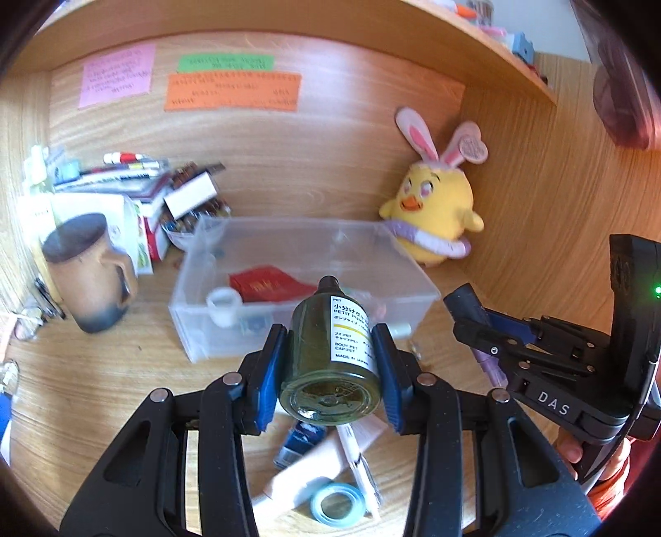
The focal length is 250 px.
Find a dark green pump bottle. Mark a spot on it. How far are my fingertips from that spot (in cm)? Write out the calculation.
Where the fingertips would meet: pixel (329, 333), depth ≈ 13.1 cm
Dark green pump bottle: pixel (331, 385), depth ≈ 8.6 cm
Ahead = object depth - fingertip depth = 8.6 - 13.1 = -4.5 cm
Right of the fingertips ≈ 0.1 cm
Down from the fingertips ≈ 0.9 cm
Straight-line distance = √(ahead² + right² + down²) = √((-4.5)² + 0.1² + 0.9²) = 4.6 cm
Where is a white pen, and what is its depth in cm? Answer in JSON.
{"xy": [359, 466], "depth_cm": 15.0}
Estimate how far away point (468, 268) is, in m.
0.43
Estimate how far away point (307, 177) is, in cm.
41.7
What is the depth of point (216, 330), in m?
0.20
